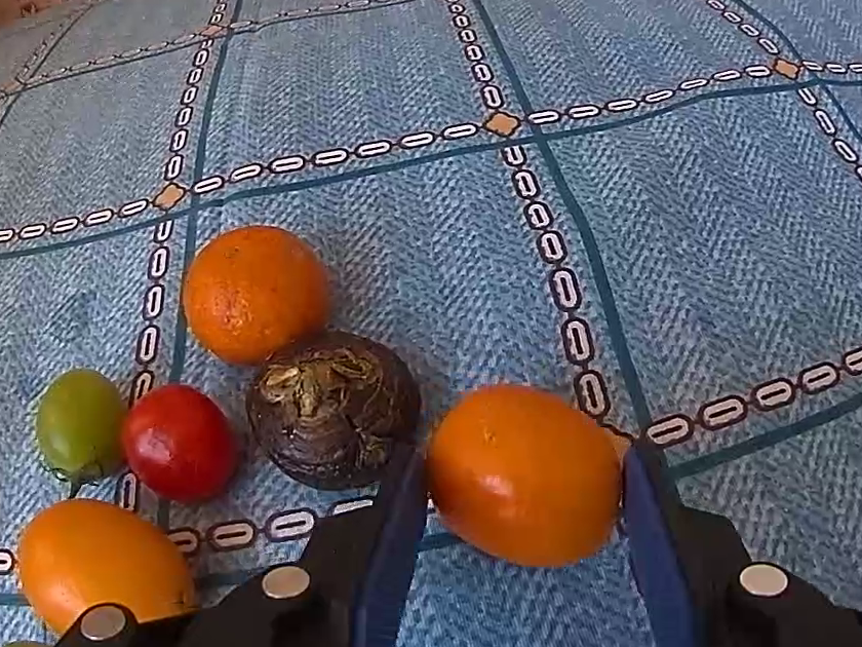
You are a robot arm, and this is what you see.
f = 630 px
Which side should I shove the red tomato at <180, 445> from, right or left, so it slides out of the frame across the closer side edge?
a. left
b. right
b
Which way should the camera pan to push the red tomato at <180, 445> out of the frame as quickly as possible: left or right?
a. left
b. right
b
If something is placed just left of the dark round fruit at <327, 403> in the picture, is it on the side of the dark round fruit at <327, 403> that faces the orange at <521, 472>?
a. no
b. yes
a
